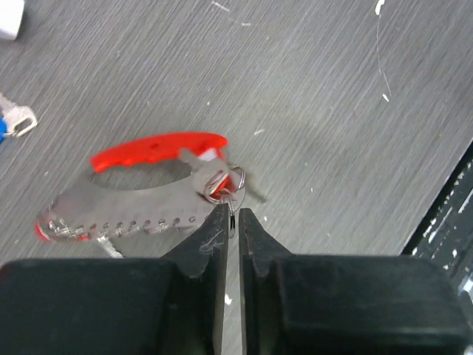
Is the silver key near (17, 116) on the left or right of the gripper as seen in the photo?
Left.
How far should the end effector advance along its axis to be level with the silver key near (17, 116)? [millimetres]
About 103 mm.
